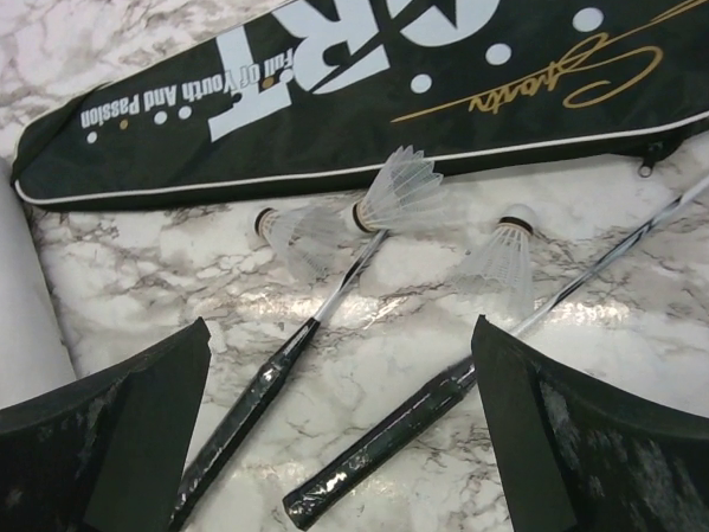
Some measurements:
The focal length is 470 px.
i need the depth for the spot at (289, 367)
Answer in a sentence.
I'd estimate 36.7 cm.

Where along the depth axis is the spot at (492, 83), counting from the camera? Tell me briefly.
Roughly 35.5 cm from the viewpoint.

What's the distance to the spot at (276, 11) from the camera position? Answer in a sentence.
That's 42.5 cm.

